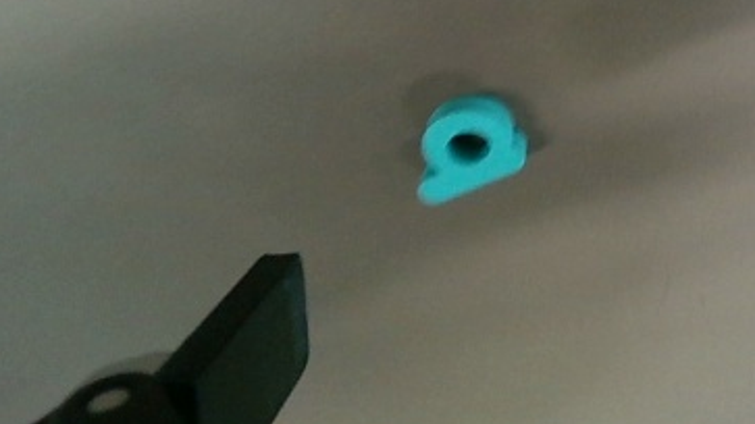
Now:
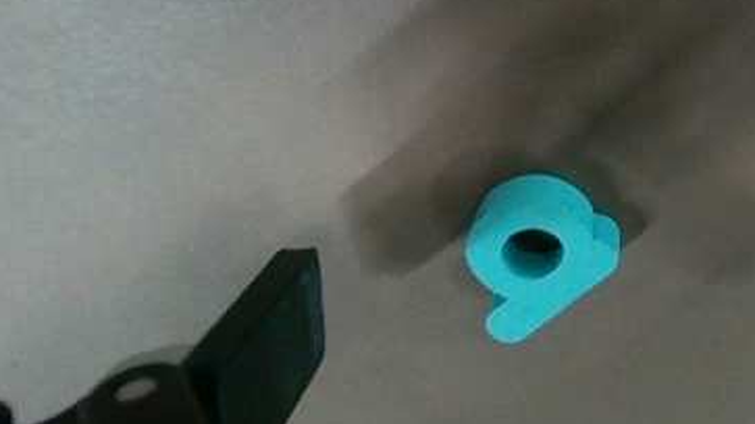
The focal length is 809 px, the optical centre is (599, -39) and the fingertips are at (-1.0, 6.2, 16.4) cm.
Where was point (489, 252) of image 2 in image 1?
[436, 143]
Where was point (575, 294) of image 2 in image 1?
[489, 178]
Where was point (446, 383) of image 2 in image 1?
[370, 224]
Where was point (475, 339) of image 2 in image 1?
[404, 198]
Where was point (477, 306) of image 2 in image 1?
[411, 175]
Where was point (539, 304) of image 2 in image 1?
[462, 181]
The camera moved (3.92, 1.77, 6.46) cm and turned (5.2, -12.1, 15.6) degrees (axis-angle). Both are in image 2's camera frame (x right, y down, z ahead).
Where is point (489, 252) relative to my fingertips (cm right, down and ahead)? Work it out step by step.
In image 1: (436, 143)
Lens distortion: small
Without the rotation = (436, 143) rotated by (-5.2, 12.1, -15.6) degrees = (670, 233)
Shift in x = 670 - 489 = 181 px
Pixels from centre = 670 - 599 = 71 px
Depth = (focal length · move right - pixels from centre · move ahead) / shift = (809 · 3.92 - 71 · 6.46) / 181 = (3171.28 - 458.66) / 181 = 2712.62 / 181 = 15.0 cm
Right of the camera = (x - centre x) · depth / focal length = (489 - 599) · 15.0 / 809 = -2.0 cm
Down from the camera = (y - centre y) · depth / focal length = (252 - (-39)) · 15.0 / 809 = 5.4 cm
Offset = (right, down, depth) - fingertips = (-2.0, 5.4, 15.0) - (-1.0, 6.2, 16.4) = (-1.0, -0.8, -1.4) cm
Would the fingertips close on that exact spot? yes
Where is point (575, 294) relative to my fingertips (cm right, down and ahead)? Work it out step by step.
In image 1: (489, 178)
Lens distortion: small
Without the rotation = (489, 178) rotated by (-5.2, 12.1, -15.6) degrees = (733, 258)
Shift in x = 733 - 575 = 158 px
Pixels from centre = 733 - 599 = 134 px
Depth = (focal length · move right - pixels from centre · move ahead) / shift = (809 · 3.92 - 134 · 6.46) / 158 = (3171.28 - 865.64) / 158 = 2305.64 / 158 = 14.6 cm
Right of the camera = (x - centre x) · depth / focal length = (575 - 599) · 14.6 / 809 = -0.4 cm
Down from the camera = (y - centre y) · depth / focal length = (294 - (-39)) · 14.6 / 809 = 6.0 cm
Offset = (right, down, depth) - fingertips = (-0.4, 6.0, 14.6) - (-1.0, 6.2, 16.4) = (0.6, -0.2, -1.8) cm
Would the fingertips close on that exact spot? yes
